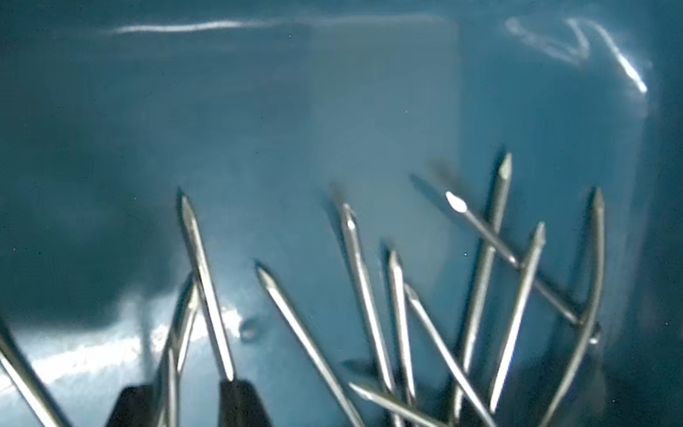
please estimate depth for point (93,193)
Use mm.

Looks like 93 mm.

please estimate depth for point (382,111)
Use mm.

Looks like 121 mm.

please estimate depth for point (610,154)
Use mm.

Looks like 164 mm.

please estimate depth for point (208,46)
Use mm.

Looks like 94 mm.

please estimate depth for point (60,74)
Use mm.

Looks like 81 mm.

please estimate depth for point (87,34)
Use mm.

Looks like 81 mm.

